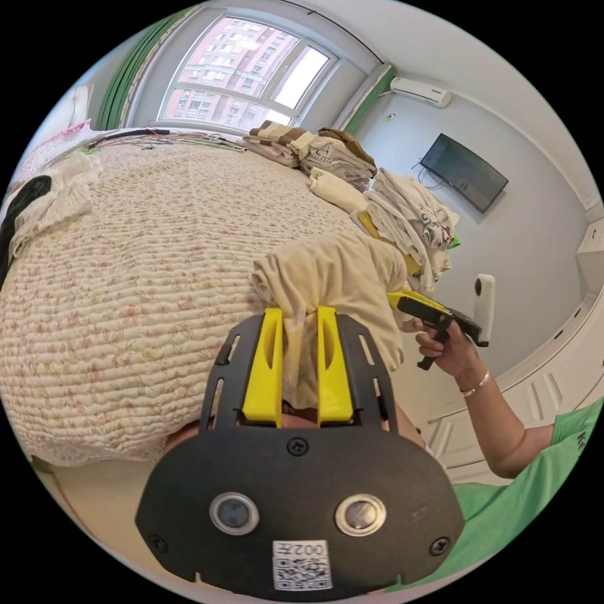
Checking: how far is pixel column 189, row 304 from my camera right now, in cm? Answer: 13.7 centimeters or so.
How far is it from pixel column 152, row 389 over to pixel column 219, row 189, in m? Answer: It's about 0.365 meters.
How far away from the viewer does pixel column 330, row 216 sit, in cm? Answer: Somewhere near 45.4 centimeters.
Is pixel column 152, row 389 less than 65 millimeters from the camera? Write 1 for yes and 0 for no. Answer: 0
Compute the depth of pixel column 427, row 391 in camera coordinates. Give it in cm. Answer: 121.4 centimeters, roughly.
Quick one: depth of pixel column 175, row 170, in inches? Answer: It's roughly 11.0 inches from the lens.
